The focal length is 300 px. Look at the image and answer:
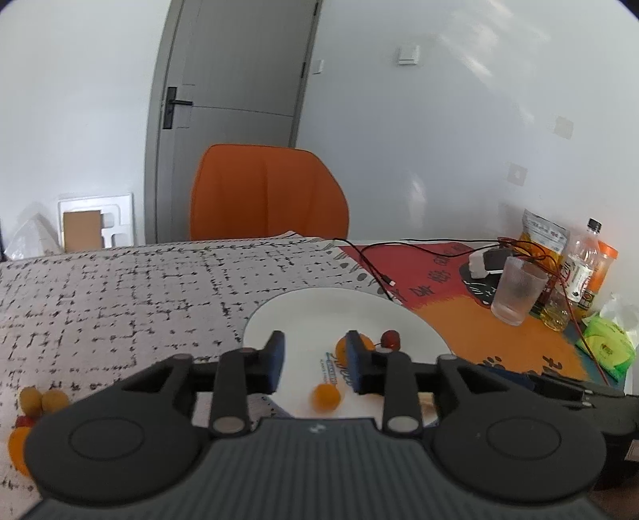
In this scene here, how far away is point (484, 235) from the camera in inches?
30.77

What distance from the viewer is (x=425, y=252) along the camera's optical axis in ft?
2.227

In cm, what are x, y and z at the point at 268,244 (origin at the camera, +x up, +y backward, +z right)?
(4.2, -53.7, -8.8)

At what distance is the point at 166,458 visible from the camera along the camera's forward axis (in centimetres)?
4.4

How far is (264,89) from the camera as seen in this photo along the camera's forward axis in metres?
1.473

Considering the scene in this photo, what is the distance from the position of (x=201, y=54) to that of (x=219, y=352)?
1.613 meters

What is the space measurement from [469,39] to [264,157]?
798 millimetres

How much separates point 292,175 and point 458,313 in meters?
0.605

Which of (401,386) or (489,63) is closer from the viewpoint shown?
(401,386)

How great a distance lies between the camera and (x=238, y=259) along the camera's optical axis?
1.488 ft

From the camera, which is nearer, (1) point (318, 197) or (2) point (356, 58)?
(1) point (318, 197)

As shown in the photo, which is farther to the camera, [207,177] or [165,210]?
[165,210]

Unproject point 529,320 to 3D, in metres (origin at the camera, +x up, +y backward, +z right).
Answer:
(-0.102, -0.458, 0.409)

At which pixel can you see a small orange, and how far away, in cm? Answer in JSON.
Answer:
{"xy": [325, 395], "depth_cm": 22.5}

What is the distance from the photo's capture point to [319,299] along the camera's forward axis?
0.342 metres

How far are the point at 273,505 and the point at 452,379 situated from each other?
63mm

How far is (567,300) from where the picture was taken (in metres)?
0.406

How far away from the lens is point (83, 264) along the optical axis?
35.6cm

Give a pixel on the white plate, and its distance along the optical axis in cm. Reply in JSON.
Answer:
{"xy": [303, 308], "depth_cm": 32.9}
